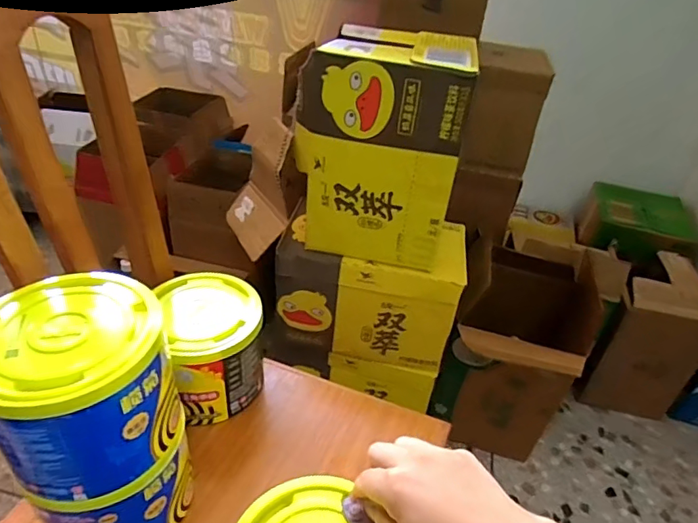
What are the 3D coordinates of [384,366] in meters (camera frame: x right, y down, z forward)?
(0.066, 0.198, 0.933)

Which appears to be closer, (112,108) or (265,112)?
(112,108)

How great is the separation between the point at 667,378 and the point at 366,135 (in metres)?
0.92

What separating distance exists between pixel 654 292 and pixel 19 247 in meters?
1.07

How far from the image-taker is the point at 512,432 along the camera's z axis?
1.01 meters

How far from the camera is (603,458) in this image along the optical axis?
1.07 metres

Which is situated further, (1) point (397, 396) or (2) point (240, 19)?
(2) point (240, 19)

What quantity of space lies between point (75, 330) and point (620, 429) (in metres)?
1.18

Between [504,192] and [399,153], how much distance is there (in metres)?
0.53

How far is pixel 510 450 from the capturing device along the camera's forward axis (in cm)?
103.2

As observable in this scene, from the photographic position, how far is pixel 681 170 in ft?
4.43

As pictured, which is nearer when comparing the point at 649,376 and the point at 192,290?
the point at 192,290

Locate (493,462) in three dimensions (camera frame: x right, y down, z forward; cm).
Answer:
(30.0, 41.7, 103.3)

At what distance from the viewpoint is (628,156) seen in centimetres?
150.9

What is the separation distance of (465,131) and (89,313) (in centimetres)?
95.7

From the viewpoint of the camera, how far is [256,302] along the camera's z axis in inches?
22.50

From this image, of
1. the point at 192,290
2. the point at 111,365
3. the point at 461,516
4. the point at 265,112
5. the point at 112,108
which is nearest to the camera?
the point at 461,516

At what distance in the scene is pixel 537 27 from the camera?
163.5cm

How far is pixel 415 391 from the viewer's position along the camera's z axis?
0.94 m

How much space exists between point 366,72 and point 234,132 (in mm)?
842

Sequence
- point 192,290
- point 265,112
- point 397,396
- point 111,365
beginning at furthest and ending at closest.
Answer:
point 265,112 > point 397,396 > point 192,290 > point 111,365

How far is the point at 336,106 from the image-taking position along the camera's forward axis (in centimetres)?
67.6

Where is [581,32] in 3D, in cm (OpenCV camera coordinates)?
(70.2, -69.2, 150.1)
